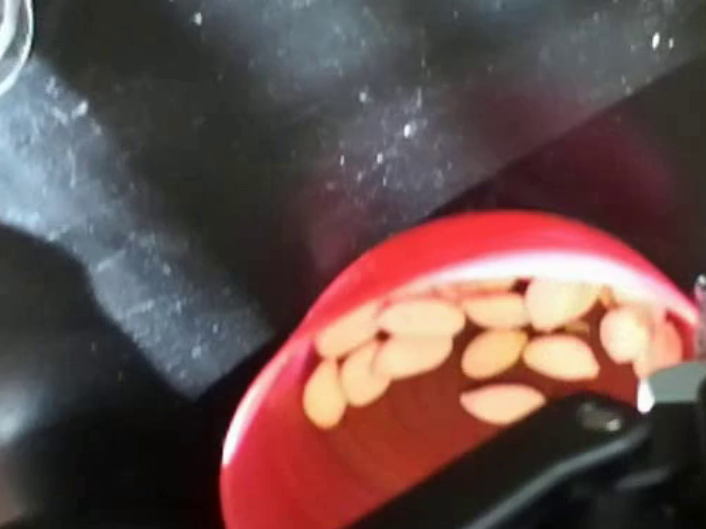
Query: Would you say the point at x=357, y=156 or the point at x=129, y=429 is farther from the camera?
Result: the point at x=129, y=429
Query: Would you say the point at x=20, y=57 or the point at x=665, y=386 is farther from the camera?
Result: the point at x=20, y=57
Query: Would you say the point at x=527, y=361 or the point at x=71, y=447 is farther from the camera?
Result: the point at x=71, y=447
